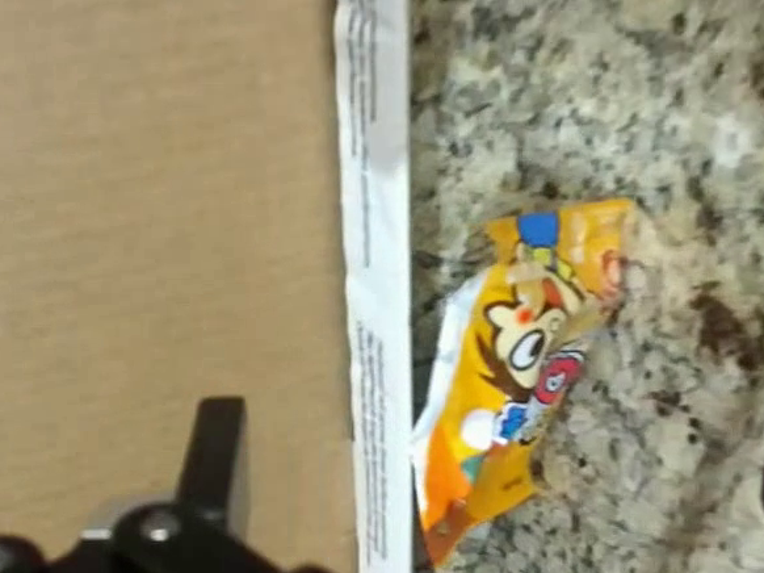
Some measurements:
Compute the real length of the orange packet located at (519,369). Reply in plain English. The estimated length of the orange packet located at (519,369) is 12.6 centimeters.
So how far away from us is the shallow cardboard box located at (15,214) in this picture? Reply in plain English. The depth of the shallow cardboard box located at (15,214) is 24.6 centimeters.
Let me know the depth of the orange packet located at (519,369). Reply in plain English. From the viewpoint of this photo, the orange packet located at (519,369) is 29.3 centimeters away.
